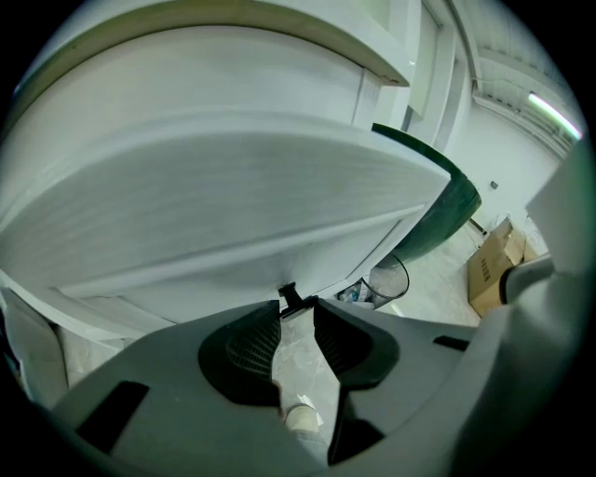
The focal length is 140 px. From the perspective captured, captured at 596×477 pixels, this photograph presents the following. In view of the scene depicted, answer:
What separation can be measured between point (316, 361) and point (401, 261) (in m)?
0.590

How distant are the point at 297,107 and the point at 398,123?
3.731ft

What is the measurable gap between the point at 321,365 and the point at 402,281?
0.635m

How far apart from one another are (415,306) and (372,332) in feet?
2.915

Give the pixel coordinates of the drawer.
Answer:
(233, 186)

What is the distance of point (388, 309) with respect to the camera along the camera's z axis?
570 millimetres

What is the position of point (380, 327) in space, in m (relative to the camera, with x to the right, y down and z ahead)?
(0.039, 0.043, 0.053)

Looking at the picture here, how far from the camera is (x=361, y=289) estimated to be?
0.567m

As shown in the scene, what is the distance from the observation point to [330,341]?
0.242ft

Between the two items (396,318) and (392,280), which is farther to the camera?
(392,280)

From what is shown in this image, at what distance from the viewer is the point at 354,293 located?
1.886ft

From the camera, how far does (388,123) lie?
68.3 centimetres

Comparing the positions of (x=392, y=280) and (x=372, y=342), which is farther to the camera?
(x=392, y=280)

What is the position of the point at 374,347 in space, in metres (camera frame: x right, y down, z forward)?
(0.030, 0.043, 0.042)

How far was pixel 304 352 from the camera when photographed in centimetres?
46.3

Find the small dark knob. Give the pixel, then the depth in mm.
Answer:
(291, 298), 102 mm

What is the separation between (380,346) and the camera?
0.137 ft

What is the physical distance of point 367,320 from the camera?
0.201ft
